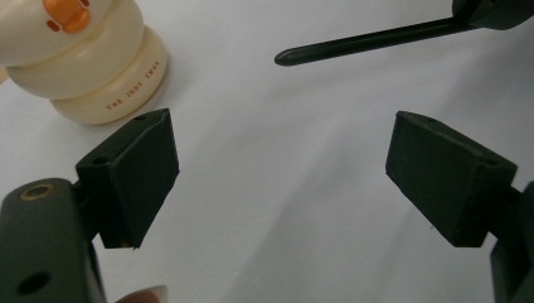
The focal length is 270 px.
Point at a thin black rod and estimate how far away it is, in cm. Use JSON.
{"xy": [340, 47], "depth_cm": 12.0}
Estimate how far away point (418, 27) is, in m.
0.12
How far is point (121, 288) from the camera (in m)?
0.16
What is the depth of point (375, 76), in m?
0.18
